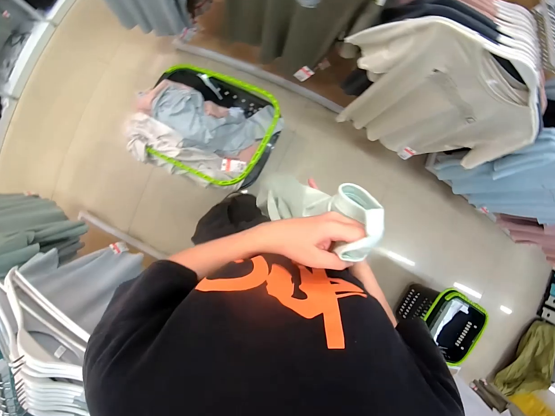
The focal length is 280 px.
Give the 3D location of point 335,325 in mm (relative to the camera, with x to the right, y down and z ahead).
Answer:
(57, 113, 250)

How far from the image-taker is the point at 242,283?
270mm

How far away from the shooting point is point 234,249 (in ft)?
1.088

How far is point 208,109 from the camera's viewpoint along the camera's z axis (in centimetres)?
95.9

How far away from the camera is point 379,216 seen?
0.286 metres

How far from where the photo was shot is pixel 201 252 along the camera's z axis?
0.347 metres

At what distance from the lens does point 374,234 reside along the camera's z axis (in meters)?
0.281

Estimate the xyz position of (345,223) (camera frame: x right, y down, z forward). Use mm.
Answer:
(75, 16, 299)

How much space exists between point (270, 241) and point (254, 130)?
2.786 feet

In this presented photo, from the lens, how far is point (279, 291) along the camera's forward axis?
27.6cm

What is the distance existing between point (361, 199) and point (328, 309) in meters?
0.145

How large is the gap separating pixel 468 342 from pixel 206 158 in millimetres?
1784

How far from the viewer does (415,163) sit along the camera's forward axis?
1545 millimetres

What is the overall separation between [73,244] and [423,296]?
1720 mm

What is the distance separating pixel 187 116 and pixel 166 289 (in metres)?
0.757

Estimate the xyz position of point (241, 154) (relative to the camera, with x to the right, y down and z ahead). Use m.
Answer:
(-0.141, -0.211, 1.080)

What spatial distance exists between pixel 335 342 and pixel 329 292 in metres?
0.076

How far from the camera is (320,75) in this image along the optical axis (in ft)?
4.035
